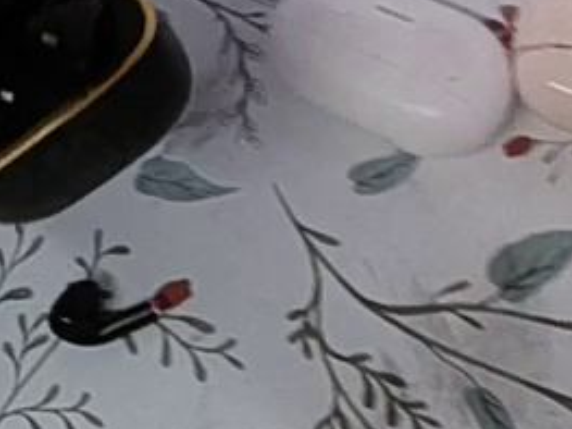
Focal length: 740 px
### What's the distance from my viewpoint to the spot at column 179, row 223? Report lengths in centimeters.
20.6 cm.

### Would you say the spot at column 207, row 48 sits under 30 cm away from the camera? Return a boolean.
True

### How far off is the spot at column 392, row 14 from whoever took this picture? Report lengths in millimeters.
182 mm.

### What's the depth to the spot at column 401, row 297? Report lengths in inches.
7.2 in.

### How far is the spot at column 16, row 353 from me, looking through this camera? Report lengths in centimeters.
20.7 cm.

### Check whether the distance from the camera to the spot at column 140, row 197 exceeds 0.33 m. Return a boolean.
False

